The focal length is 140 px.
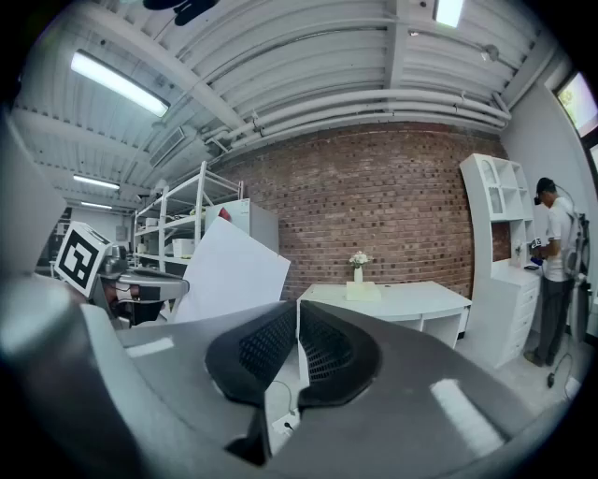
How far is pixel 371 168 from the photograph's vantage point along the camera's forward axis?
1286 millimetres

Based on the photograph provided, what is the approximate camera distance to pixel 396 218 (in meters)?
1.191

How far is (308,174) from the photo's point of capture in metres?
1.503

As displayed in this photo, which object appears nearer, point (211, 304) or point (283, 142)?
point (211, 304)

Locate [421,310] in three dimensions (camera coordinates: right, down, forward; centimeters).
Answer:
(73.0, 44.2, 62.1)

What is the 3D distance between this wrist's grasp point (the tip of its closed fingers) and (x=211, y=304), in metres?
0.188

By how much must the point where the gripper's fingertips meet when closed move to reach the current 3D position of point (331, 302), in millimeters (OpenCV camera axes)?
(237, 421, 822)

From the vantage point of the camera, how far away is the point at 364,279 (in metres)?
1.258

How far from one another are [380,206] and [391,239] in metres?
0.341

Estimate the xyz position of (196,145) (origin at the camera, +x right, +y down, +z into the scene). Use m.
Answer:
(-1.444, -1.276, 1.541)

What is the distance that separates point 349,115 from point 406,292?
181.2 centimetres

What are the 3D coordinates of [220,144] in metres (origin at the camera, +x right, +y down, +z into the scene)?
(-1.093, -1.266, 1.617)

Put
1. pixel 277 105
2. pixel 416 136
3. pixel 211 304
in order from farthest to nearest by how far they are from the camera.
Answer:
pixel 277 105, pixel 416 136, pixel 211 304

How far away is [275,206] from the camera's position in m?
1.612

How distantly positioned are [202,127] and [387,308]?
2.930m

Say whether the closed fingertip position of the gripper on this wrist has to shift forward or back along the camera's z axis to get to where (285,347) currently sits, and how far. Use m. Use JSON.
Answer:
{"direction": "back", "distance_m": 0.021}

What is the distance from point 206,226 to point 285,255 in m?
0.852

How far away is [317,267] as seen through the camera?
141.6cm

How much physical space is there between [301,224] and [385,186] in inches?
37.31

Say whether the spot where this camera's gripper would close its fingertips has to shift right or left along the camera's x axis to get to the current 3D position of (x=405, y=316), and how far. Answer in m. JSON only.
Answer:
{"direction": "right", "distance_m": 0.612}

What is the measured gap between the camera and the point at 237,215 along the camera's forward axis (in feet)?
3.361

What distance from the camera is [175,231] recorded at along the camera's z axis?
5.356 feet

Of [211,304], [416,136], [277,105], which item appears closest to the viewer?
[211,304]

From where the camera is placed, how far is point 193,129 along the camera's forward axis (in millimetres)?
1435

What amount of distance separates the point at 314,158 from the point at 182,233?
2223mm

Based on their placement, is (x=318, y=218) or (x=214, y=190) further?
(x=214, y=190)

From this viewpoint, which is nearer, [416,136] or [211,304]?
[211,304]
